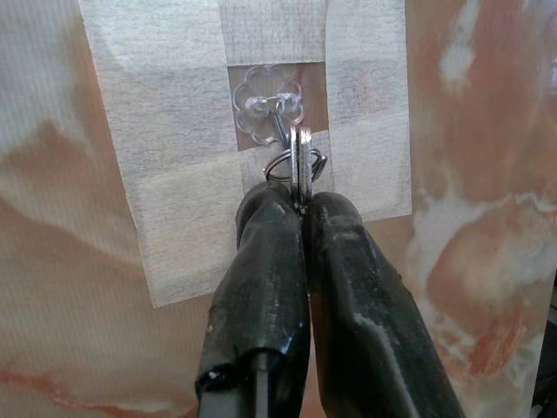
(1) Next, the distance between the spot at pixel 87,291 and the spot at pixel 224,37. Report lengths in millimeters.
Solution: 82
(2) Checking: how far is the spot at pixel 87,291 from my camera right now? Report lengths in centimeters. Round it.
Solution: 10
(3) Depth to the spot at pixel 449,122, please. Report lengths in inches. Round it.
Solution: 5
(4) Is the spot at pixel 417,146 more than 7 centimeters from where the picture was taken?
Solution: yes
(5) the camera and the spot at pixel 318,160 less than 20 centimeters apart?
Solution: yes
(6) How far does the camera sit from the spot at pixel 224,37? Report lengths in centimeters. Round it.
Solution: 10
